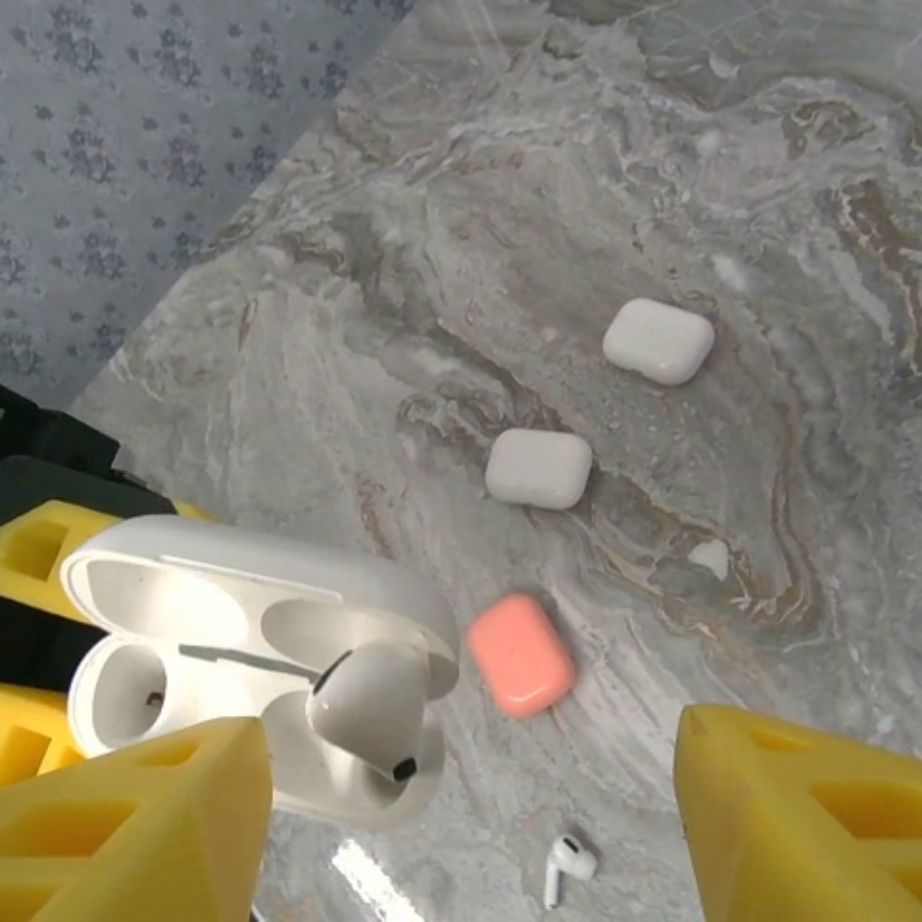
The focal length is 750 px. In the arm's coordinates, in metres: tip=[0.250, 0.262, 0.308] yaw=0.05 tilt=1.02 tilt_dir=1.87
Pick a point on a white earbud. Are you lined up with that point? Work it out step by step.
White earbud: at (369, 700)
Spot straight below the gripper: (725, 850)
Error right in the picture ~ -0.013 m
Error up in the picture ~ 0.007 m
Picture right, in the arm's axes = (cos(yaw), sin(yaw)) = (cos(0.05), sin(0.05)) = (0.999, 0.050)
Picture up, in the arm's axes = (-sin(yaw), cos(yaw)) = (-0.050, 0.999)
Move = error right * picture right + error up * picture up = -0.013 * (0.999, 0.050) + 0.007 * (-0.050, 0.999) = (-0.013, 0.006) m
Target = tip + move = (0.250, 0.262) + (-0.013, 0.006) = (0.237, 0.268) m
Distance to move = sqrt((-0.013)**2 + 0.006**2) = 0.014 m
Lined up (within 0.02 m)? 0.014 < 0.02, so yes
